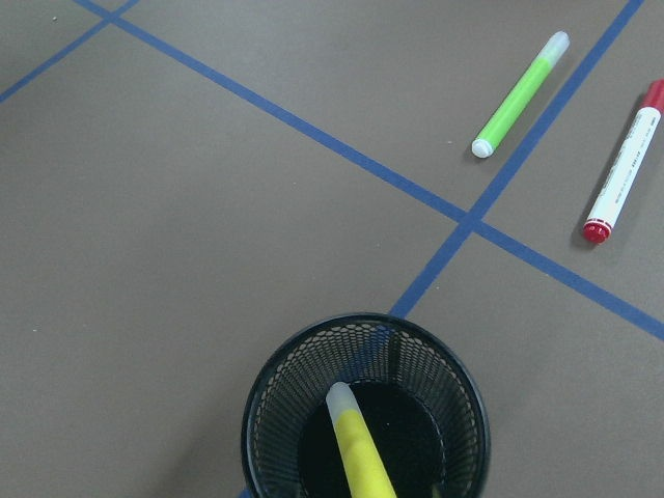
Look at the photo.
Operator: Out of the spot at [116, 78] and the spot at [372, 406], which one is the farther away?
Robot: spot at [116, 78]
Operator: The spot at [284, 276]: less than 19 inches from camera? (Y/N)
Robot: Y
Operator: How far into the scene is the spot at [617, 359], counting from the camera (inches)?
Robot: 10.6
Operator: Give the depth of the spot at [62, 433] relative to the camera. I need it in inches.
Robot: 11.1
Operator: farther from camera: the spot at [477, 358] than the spot at [237, 183]? (Y/N)
Robot: N
